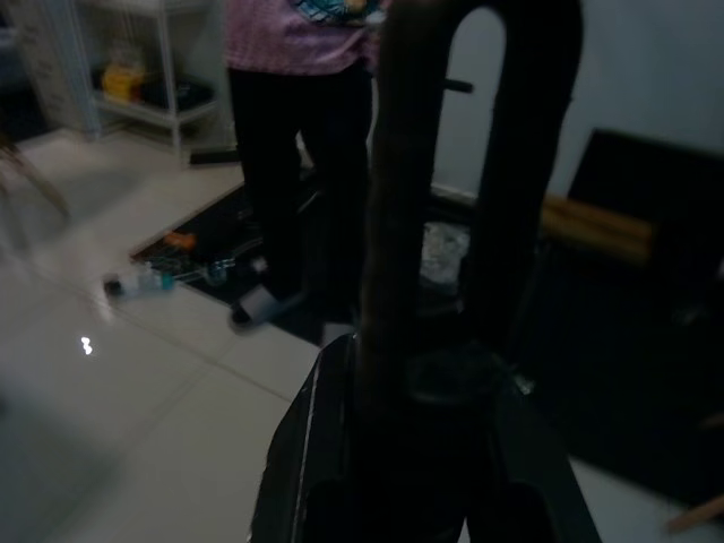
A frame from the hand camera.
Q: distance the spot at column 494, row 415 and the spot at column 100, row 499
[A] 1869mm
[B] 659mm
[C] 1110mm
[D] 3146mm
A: C
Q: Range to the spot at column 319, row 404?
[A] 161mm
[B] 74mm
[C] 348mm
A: B
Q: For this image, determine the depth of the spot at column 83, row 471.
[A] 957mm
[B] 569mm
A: A
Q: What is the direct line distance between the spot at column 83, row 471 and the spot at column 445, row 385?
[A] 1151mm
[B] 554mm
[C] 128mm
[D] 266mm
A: A
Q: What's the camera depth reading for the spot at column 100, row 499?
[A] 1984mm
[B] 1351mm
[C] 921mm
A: C
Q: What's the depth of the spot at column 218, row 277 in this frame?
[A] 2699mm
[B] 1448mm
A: B
